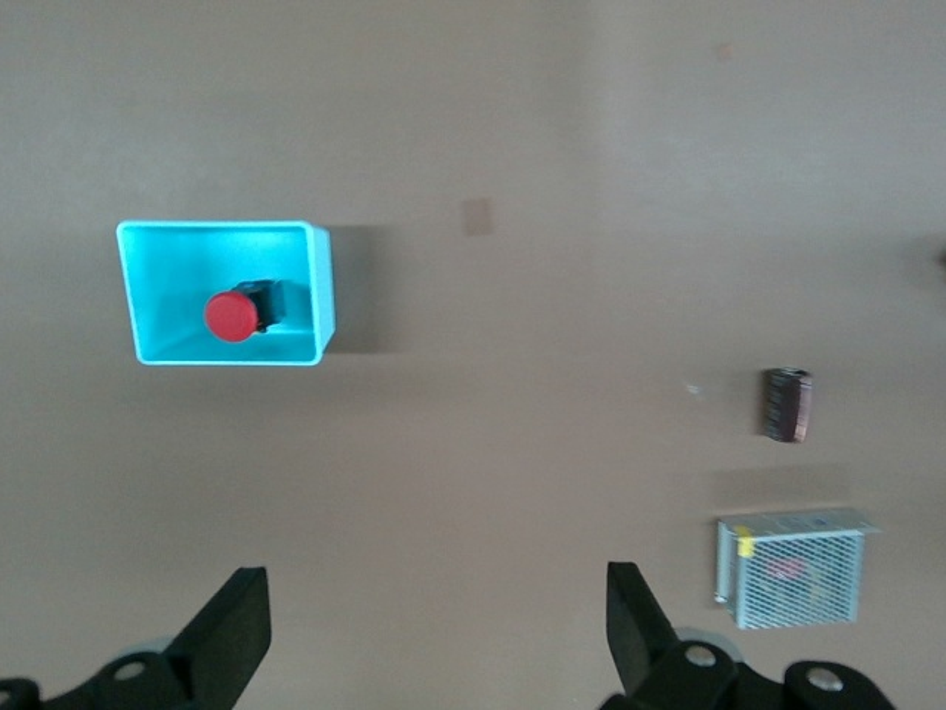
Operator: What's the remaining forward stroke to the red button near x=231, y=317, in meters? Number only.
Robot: 0.271
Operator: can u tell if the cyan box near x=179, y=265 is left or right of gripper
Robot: left
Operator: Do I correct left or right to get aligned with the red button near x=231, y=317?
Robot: left
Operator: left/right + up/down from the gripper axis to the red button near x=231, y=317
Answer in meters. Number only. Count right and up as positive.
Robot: [-0.175, 0.072]
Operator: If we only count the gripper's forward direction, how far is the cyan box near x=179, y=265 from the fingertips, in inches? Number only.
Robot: 13.1
